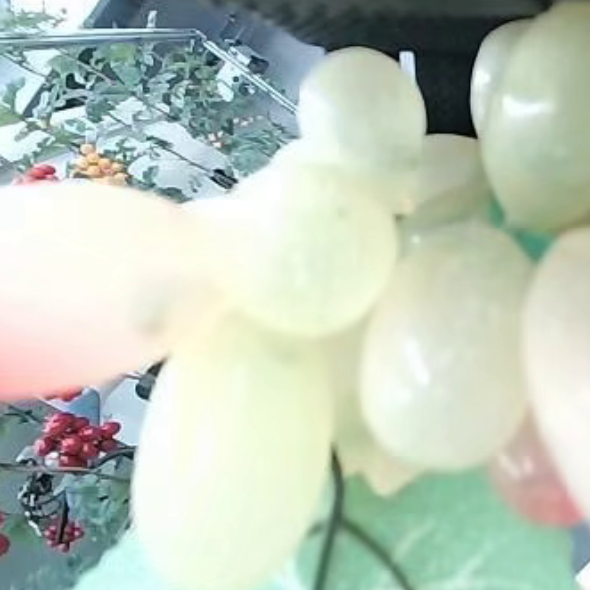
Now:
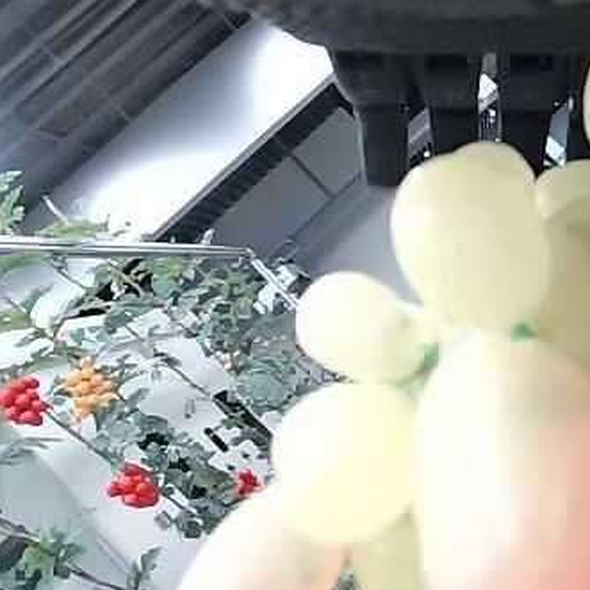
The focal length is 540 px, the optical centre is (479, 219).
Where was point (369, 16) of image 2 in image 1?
on the gripper
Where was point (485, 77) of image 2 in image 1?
out of view
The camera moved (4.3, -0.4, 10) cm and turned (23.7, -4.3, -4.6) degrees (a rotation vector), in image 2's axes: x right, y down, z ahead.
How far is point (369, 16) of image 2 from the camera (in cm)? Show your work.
In image 1: it moves with the camera, so can't triangulate
Depth by eye ≈ 7.2 cm
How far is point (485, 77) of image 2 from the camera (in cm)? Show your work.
In image 1: out of view, so can't triangulate
Depth by eye ≈ 12.7 cm
